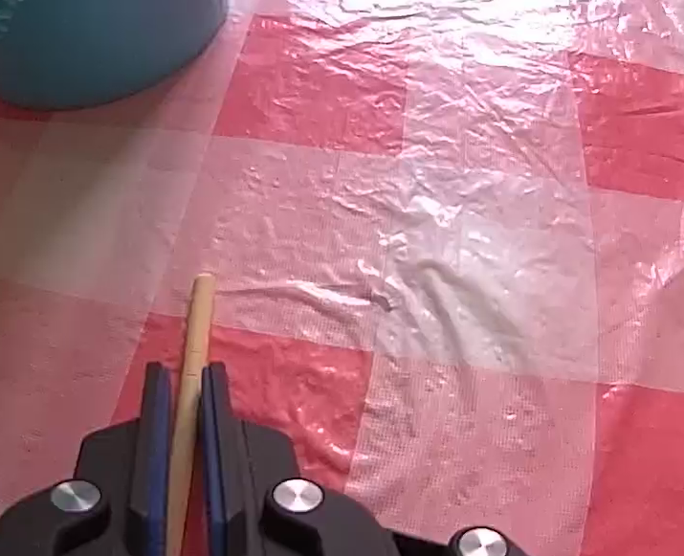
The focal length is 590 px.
**Question:** How far is point 584,436 from point 7,246?
a) 15.8 centimetres b) 49.7 centimetres c) 88.1 centimetres d) 28.1 centimetres
**Answer:** a

**Question:** does point 518,403 sit further than 19 centimetres away from the lens
a) Yes b) No
**Answer:** b

**Question:** Please report the distance between the lens and point 442,498.
a) 11.9 centimetres b) 16.9 centimetres c) 23.9 centimetres
**Answer:** a

**Question:** How far off is point 345,75 from whoever took this picture?
a) 33.7 centimetres b) 17.5 centimetres
**Answer:** b

